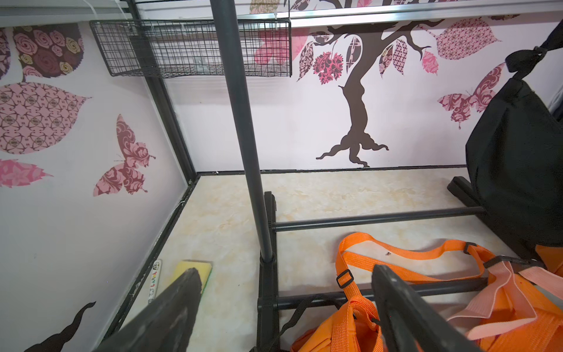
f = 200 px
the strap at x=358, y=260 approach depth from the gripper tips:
0.23 m
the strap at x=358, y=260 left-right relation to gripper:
Right
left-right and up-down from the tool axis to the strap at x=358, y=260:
Right: 0.16 m, down: 0.26 m
